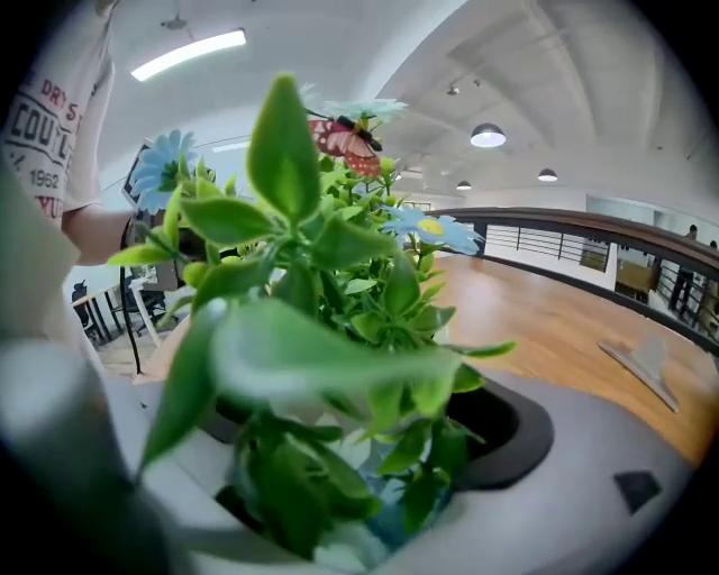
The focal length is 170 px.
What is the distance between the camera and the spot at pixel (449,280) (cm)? I'd say 41.9 cm.
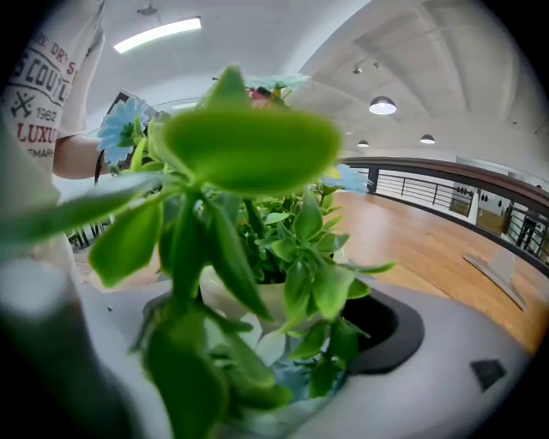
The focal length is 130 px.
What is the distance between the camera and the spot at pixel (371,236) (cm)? I'd say 21.8 cm.
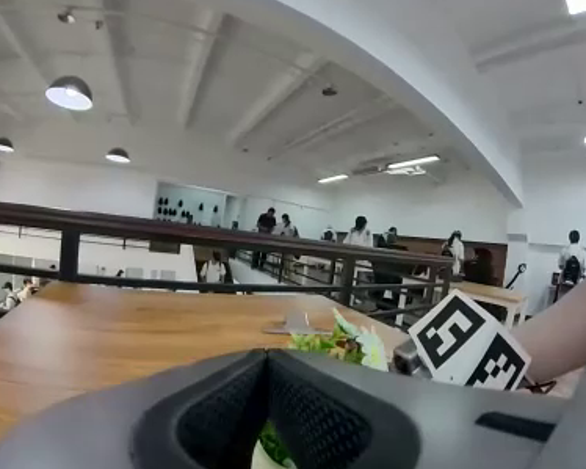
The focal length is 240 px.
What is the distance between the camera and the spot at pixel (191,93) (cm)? I'd say 405.7 cm.
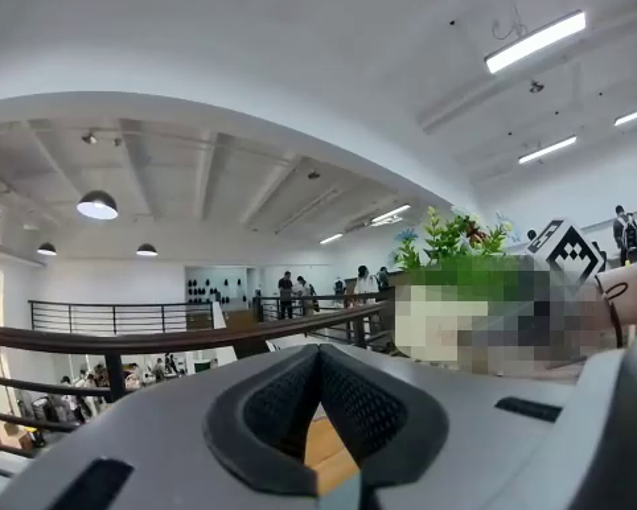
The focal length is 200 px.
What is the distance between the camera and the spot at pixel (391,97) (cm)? I'd say 233.1 cm.
